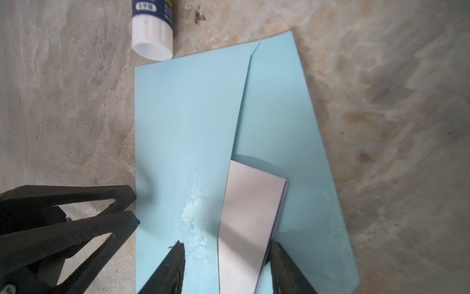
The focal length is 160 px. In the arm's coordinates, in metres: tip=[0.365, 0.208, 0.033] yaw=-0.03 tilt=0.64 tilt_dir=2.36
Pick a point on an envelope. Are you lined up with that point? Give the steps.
Envelope: at (224, 103)
Spot straight below the gripper: (234, 241)
Offset right in the image ≈ -0.006 m
Offset up in the image ≈ 0.082 m
Image right, in the arm's axes = (cos(yaw), sin(yaw)) = (cos(-0.03), sin(-0.03)) = (1.000, -0.030)
Image up, in the arm's axes = (-sin(yaw), cos(yaw)) = (0.030, 1.000)
Move = offset right × image right + offset up × image up = -0.006 × (1.000, -0.030) + 0.082 × (0.030, 1.000) = (-0.004, 0.082) m
Target = tip + move = (0.365, 0.208) + (-0.004, 0.082) = (0.361, 0.290) m
Length of the move = √((-0.004)² + 0.082²) = 0.082 m
Lined up (within 0.02 m)? 0.082 ≥ 0.02, so no
